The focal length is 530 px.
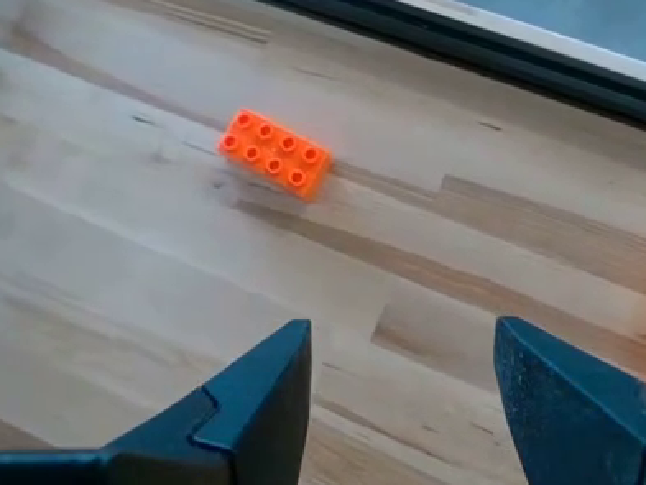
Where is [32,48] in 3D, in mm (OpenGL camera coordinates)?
(-205, 137, -390)

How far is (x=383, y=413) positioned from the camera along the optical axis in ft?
1.019

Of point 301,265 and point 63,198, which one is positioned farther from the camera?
point 63,198

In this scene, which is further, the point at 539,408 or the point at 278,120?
the point at 278,120

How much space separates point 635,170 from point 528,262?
0.289 ft

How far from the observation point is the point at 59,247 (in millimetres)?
359

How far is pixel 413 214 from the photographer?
32.9cm

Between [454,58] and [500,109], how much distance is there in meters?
0.045

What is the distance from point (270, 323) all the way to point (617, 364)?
0.206 meters

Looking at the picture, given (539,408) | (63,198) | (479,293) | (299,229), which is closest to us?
(539,408)

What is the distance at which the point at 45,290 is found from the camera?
35.5cm

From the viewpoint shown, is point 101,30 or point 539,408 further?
point 101,30

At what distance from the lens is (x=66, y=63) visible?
0.383 meters

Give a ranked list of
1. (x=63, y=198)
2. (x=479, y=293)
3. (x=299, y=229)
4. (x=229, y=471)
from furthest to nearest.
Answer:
(x=63, y=198), (x=299, y=229), (x=479, y=293), (x=229, y=471)

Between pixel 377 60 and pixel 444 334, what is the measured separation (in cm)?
18.3

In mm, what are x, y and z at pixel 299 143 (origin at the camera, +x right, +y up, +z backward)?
(-13, 60, -328)

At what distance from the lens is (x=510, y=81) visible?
0.335 meters

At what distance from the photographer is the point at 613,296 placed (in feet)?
0.996

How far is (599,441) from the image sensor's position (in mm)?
66

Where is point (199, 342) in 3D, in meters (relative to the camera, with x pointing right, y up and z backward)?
(-0.075, -0.062, -0.334)

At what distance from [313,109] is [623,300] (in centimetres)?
22.5

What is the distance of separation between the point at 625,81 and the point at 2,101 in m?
0.413

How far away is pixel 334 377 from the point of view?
31.8cm
